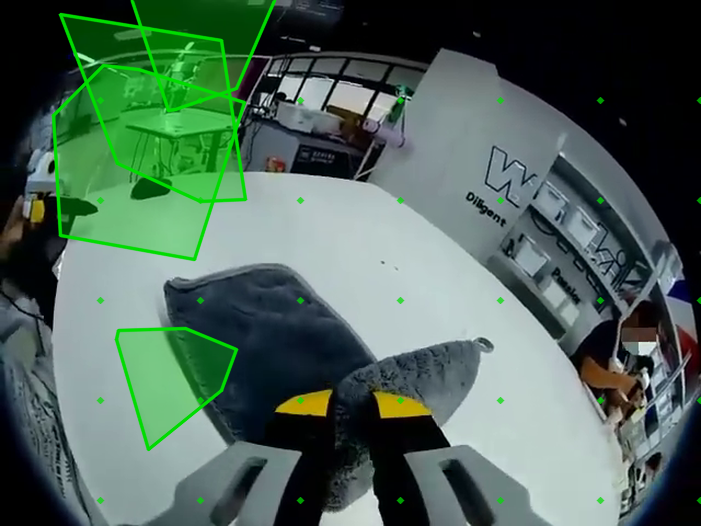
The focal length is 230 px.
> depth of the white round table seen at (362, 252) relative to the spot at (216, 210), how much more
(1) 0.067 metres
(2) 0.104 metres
2
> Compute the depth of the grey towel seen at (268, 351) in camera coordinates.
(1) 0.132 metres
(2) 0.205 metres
2
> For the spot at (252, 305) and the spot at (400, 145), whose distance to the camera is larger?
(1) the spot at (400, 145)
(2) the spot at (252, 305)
1
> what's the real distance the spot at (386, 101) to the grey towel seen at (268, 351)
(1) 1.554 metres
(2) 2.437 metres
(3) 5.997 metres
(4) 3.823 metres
4
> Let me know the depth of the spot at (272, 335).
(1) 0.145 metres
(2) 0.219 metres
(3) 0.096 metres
2
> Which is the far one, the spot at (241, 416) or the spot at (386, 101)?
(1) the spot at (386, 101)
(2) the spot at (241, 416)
1
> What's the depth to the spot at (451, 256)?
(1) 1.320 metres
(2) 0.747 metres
2
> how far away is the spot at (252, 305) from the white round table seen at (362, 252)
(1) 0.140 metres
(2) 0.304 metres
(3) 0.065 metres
2
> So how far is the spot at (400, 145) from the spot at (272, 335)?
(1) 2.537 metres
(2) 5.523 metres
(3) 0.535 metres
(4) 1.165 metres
1
